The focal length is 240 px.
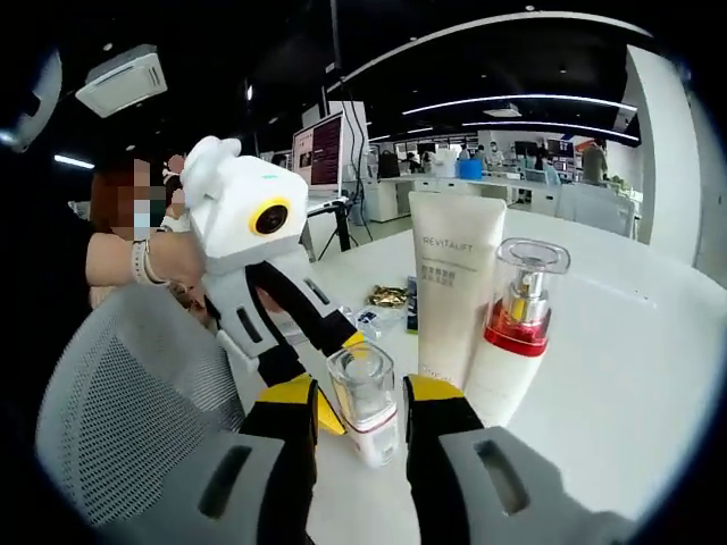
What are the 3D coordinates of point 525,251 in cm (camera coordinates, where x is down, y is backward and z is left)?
(-1.0, -9.7, -8.0)

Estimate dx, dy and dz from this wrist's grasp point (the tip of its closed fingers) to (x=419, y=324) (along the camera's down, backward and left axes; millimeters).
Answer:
(-19, -32, -29)

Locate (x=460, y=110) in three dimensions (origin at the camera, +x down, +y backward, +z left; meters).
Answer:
(-3.293, -3.762, -2.017)

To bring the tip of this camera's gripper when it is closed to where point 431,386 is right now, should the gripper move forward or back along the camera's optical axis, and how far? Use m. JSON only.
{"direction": "back", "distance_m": 0.034}

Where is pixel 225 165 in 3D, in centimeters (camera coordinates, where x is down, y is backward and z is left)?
(-6.3, -11.4, 8.0)

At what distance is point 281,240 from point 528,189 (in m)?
2.40

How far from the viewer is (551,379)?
17.7 cm

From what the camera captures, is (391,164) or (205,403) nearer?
(205,403)

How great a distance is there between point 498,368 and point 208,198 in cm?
19.2

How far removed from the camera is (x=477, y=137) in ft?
13.91

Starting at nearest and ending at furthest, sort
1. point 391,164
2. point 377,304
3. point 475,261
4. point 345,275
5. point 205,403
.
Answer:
1. point 475,261
2. point 205,403
3. point 377,304
4. point 345,275
5. point 391,164

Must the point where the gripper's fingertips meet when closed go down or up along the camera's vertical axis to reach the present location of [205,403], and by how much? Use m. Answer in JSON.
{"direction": "down", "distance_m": 0.085}

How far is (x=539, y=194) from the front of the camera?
1.66 meters

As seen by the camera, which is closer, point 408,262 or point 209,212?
point 209,212

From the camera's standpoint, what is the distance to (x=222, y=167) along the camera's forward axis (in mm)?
112

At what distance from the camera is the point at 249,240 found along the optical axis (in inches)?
5.16

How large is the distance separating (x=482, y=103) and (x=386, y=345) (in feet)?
16.64

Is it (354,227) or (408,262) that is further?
(354,227)

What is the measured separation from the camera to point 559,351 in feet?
0.68

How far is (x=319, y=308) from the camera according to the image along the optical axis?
6.54 inches

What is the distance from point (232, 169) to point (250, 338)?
0.10m

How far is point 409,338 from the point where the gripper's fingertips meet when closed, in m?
0.17

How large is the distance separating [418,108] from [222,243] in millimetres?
5128

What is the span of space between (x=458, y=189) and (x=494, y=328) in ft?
8.93

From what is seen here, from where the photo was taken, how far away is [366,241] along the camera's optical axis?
10.083 ft

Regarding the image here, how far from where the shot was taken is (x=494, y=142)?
397.0cm

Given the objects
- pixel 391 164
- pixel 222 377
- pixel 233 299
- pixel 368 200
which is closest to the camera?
pixel 233 299
